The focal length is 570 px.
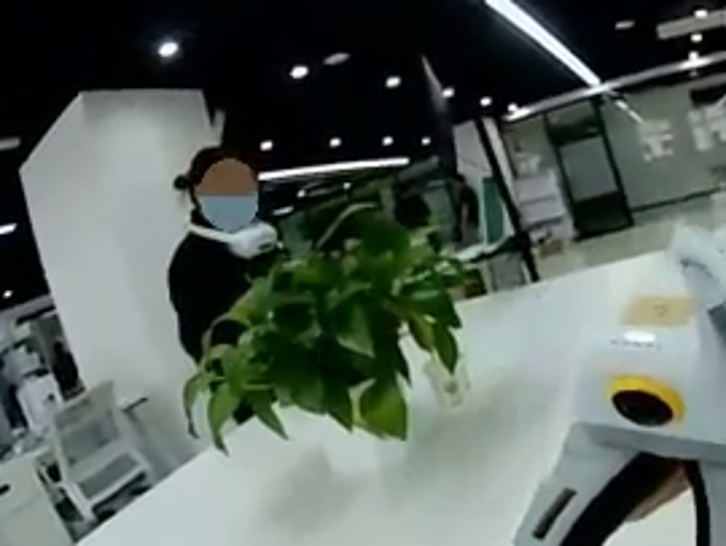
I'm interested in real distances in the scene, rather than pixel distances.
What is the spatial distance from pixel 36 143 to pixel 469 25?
3.550m

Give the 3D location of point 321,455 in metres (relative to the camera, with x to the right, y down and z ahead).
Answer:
(-0.074, 0.292, 0.886)

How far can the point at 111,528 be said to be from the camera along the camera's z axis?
90.2 cm

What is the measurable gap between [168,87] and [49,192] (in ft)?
3.565

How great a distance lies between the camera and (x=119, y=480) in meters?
2.503

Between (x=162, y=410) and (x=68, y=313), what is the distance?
1060 mm

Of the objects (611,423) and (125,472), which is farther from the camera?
(125,472)

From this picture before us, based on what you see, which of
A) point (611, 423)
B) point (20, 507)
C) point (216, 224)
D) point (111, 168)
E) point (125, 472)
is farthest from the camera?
point (111, 168)

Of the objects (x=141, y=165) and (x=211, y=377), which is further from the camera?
(x=141, y=165)

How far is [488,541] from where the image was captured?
0.469 m

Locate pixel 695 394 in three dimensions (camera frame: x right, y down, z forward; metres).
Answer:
(0.108, 0.038, 0.160)

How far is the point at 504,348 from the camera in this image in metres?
1.131

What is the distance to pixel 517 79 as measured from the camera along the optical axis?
17.854ft

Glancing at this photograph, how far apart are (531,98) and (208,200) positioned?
15.654 ft

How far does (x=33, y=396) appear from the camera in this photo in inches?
121.12

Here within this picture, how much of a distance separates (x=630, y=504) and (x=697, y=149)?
572.7 cm

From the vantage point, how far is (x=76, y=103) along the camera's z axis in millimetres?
3145

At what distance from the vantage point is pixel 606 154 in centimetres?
521.3

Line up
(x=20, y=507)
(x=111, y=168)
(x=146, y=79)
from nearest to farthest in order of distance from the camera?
(x=20, y=507) → (x=111, y=168) → (x=146, y=79)

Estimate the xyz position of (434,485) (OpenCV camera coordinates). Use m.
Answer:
(0.079, 0.249, 0.630)

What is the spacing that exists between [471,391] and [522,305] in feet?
2.074

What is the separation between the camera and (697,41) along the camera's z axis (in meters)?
4.806
